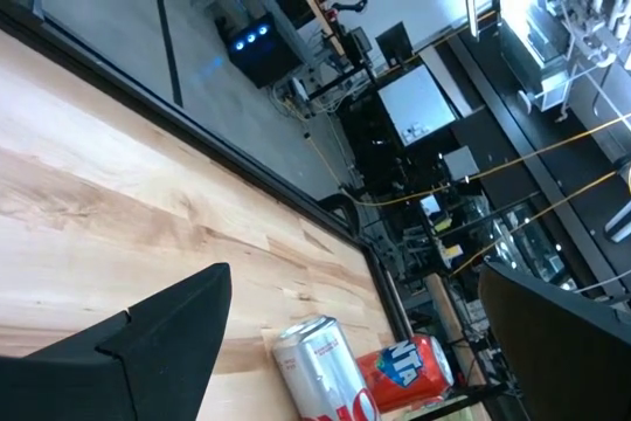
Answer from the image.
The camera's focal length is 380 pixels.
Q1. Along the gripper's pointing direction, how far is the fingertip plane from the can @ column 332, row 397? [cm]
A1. 15.3 centimetres

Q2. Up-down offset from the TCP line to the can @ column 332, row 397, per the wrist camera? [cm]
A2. down 20.0 centimetres

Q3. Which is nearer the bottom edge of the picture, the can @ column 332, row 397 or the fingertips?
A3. the can @ column 332, row 397

